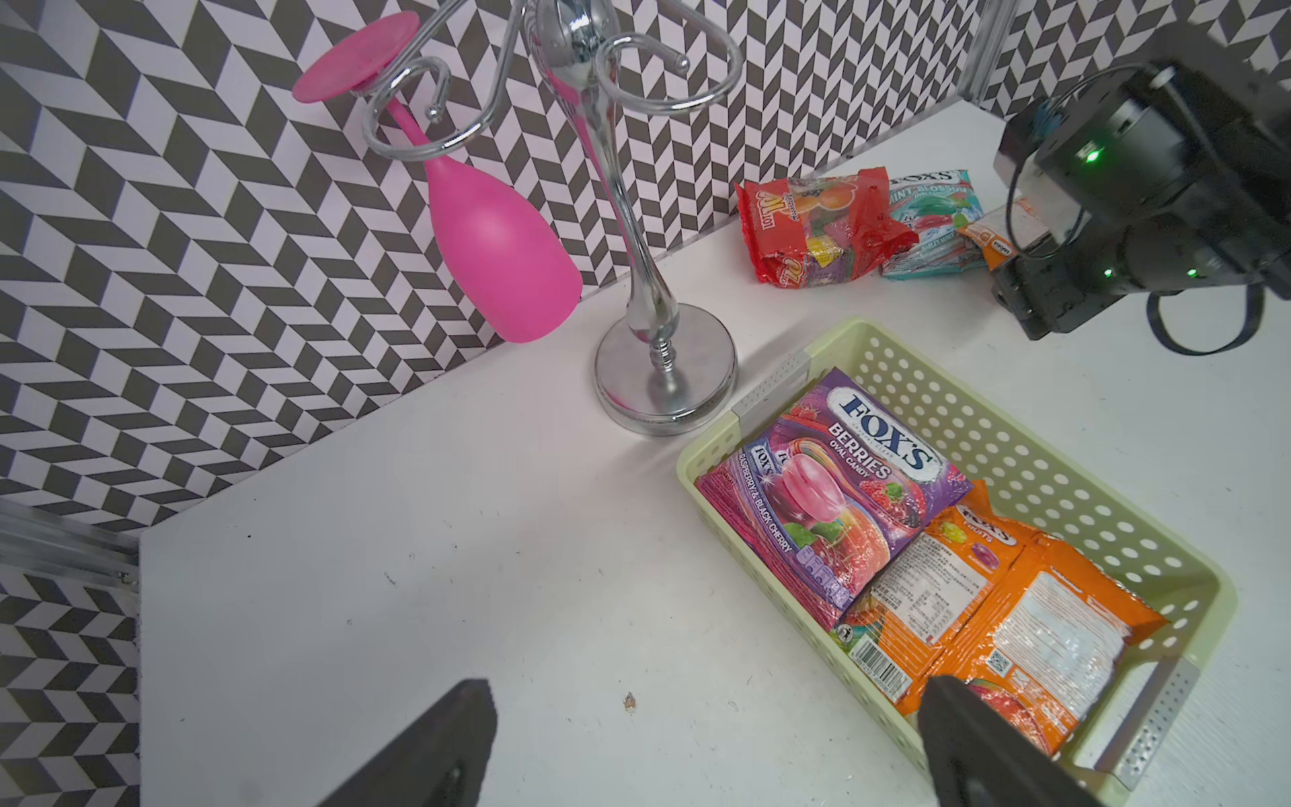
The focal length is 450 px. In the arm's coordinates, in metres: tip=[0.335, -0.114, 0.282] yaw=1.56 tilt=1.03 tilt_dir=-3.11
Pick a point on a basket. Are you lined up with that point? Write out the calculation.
Basket: pixel (1014, 448)
Spot straight below the gripper: (716, 721)
Offset right in the image ≈ 0.226 m
Offset up in the image ≈ 0.158 m
Image right, in the arm's axes = (cos(yaw), sin(yaw)) = (cos(1.56), sin(1.56)) = (0.011, 1.000)
Image up, in the arm's axes = (-sin(yaw), cos(yaw)) = (-1.000, 0.011)
Move = offset right × image right + offset up × image up = 0.226 × (0.011, 1.000) + 0.158 × (-1.000, 0.011) = (-0.156, 0.228) m
New position = tip + move = (0.335, -0.114) + (-0.156, 0.228) = (0.179, 0.114) m
Distance to move = √((-0.156)² + 0.228²) = 0.276 m
Lined up (within 0.02 m)? 0.276 ≥ 0.02, so no
